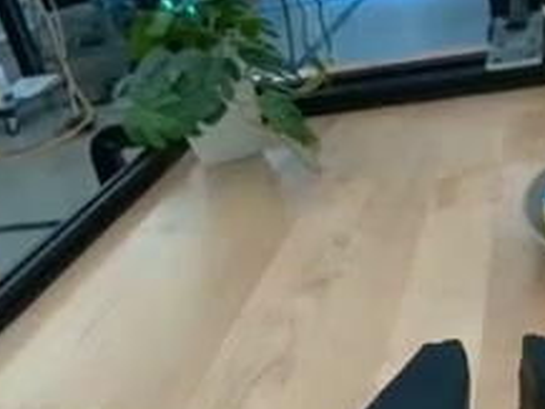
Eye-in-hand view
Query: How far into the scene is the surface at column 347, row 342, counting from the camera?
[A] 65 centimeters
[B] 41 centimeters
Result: [B] 41 centimeters
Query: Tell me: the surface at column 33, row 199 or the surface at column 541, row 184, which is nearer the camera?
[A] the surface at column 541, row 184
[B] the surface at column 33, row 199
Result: [A] the surface at column 541, row 184
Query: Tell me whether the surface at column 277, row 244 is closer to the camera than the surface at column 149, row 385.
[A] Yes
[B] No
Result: [B] No
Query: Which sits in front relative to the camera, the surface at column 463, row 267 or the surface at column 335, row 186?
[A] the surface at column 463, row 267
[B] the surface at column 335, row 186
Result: [A] the surface at column 463, row 267
